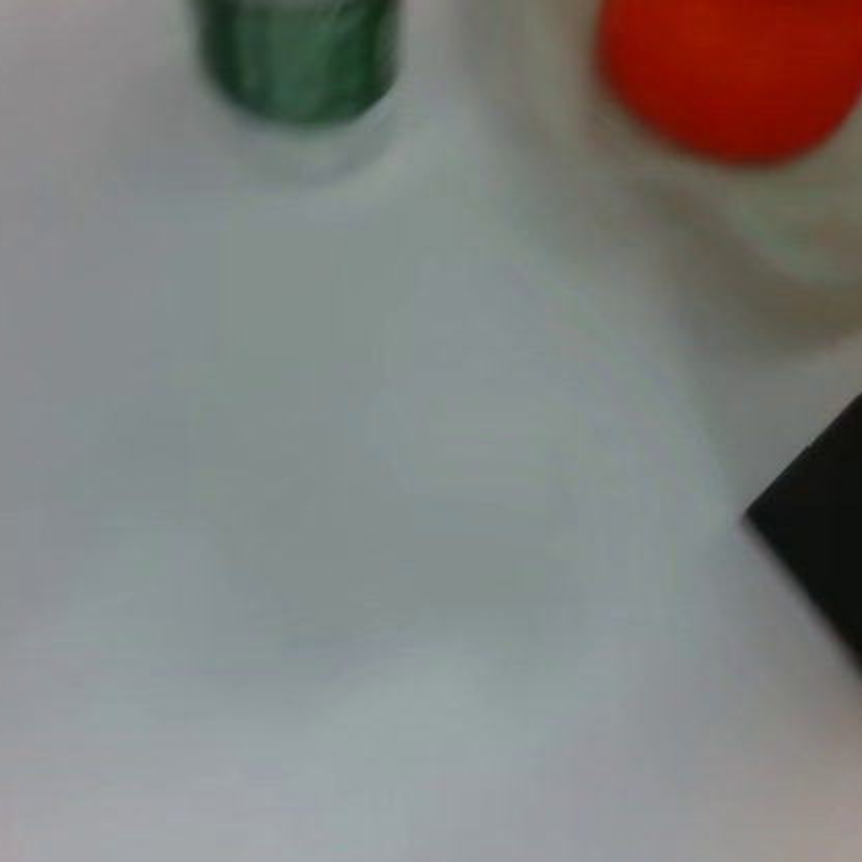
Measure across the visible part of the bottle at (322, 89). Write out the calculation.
Real size ≈ 4.8 cm
Edges: (217, 89), (389, 89)
Apparent size = 389 - 217 = 172 px
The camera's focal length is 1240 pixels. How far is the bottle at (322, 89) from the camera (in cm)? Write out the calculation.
Distance = focal length × real size / apparent size = 1240 × 4.8 / 172 = 34.6 cm
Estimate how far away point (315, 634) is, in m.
0.332
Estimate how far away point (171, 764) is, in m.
0.318
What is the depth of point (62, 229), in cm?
36.8
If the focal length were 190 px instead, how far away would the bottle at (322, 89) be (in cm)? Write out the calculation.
Distance = focal length × real size / apparent size = 190 × 4.8 / 172 = 5.3 cm
